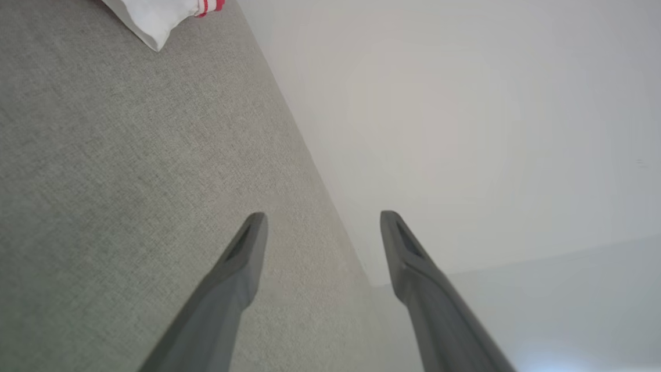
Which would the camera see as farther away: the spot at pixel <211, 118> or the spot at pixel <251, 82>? The spot at pixel <251, 82>.
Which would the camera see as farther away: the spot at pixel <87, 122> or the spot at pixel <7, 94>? The spot at pixel <87, 122>.
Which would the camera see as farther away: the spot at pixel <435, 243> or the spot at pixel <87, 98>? The spot at pixel <435, 243>.
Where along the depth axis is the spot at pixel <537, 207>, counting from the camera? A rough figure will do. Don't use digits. Sixty-six centimetres.
